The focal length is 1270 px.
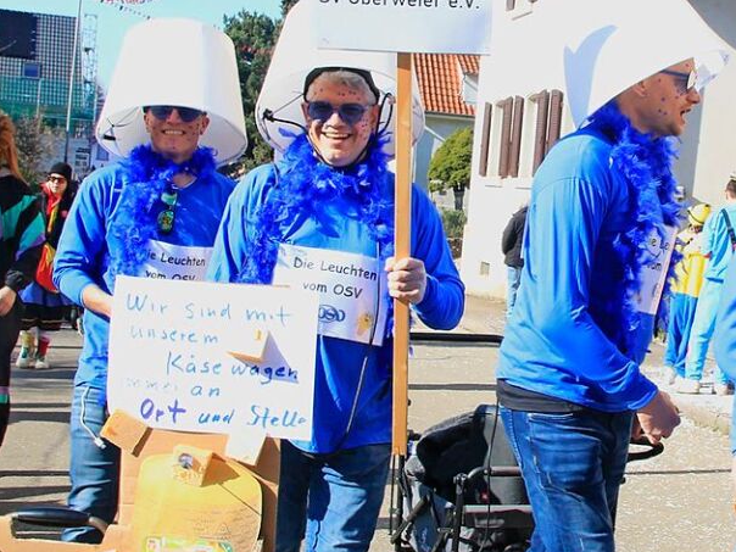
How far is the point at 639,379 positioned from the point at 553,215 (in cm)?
48

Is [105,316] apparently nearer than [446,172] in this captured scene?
Yes

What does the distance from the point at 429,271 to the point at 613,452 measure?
739mm

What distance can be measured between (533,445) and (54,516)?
125cm

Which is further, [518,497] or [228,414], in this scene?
[518,497]

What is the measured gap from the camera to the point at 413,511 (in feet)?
15.4

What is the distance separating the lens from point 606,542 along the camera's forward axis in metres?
3.37

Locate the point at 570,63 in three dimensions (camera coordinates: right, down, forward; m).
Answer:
(0.59, -0.62, 3.70)

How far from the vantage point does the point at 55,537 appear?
5401mm

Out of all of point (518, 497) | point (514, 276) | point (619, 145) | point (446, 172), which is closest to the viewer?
point (619, 145)

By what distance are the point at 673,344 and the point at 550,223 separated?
9667mm

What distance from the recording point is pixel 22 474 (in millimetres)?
7144

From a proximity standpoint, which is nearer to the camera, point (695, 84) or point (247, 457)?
point (247, 457)

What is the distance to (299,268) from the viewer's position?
3.52m

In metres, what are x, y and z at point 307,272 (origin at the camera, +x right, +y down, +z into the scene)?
(-0.17, -0.01, 3.51)

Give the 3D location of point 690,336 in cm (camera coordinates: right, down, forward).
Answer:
(300, 57, 1180)

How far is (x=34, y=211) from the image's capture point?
6.41 meters

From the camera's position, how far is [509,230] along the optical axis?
34.0ft

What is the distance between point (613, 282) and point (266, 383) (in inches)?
41.3

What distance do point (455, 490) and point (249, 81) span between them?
59454mm

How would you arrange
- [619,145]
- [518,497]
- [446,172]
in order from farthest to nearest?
[446,172]
[518,497]
[619,145]

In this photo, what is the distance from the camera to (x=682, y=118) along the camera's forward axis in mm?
3666

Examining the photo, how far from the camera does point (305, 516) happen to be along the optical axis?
11.9 ft
